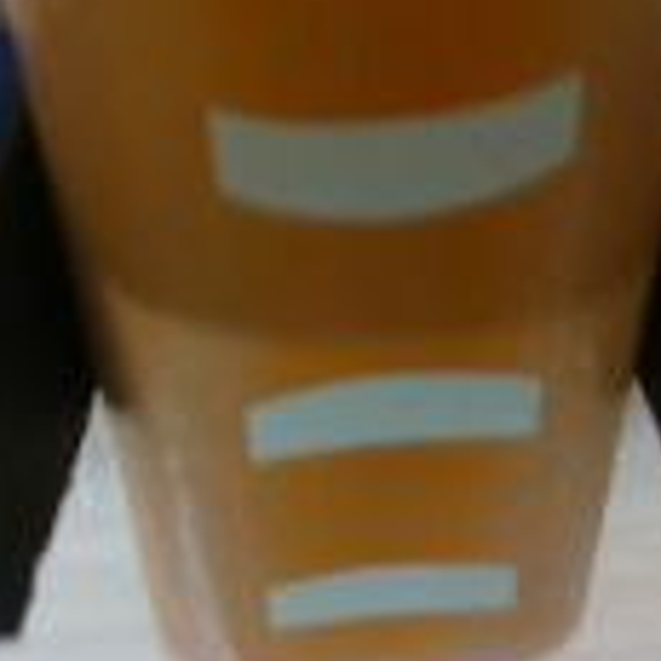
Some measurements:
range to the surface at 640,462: 87 millimeters
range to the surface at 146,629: 100 millimeters
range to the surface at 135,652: 102 millimeters
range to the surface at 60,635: 100 millimeters
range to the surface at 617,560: 96 millimeters
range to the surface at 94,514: 90 millimeters
